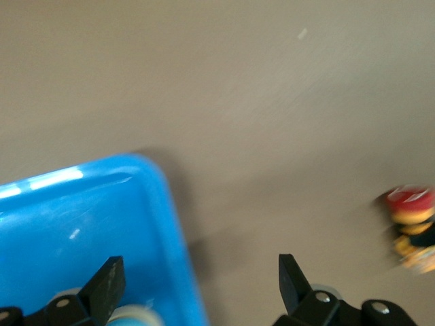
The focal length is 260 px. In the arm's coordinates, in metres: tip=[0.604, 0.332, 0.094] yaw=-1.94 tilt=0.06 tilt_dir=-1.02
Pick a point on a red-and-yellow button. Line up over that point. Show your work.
Red-and-yellow button: pixel (413, 224)
Where the gripper would land: (203, 218)
Error right in the picture ≈ 0.201 m
Error up in the picture ≈ -0.007 m
Picture right, in the arm's axes = (cos(yaw), sin(yaw)) = (cos(-1.94), sin(-1.94)) = (-0.361, -0.933)
Picture up, in the arm's axes = (-sin(yaw), cos(yaw)) = (0.933, -0.361)
Move = error right × picture right + error up × picture up = 0.201 × (-0.361, -0.933) + (-0.007) × (0.933, -0.361) = (-0.079, -0.185) m
Goal = tip + move = (0.604, 0.332) + (-0.079, -0.185) = (0.525, 0.147) m
Distance to move = √((-0.079)² + (-0.185)²) = 0.201 m
Lined up before the move (within 0.02 m)? 0.201 ≥ 0.02, so no
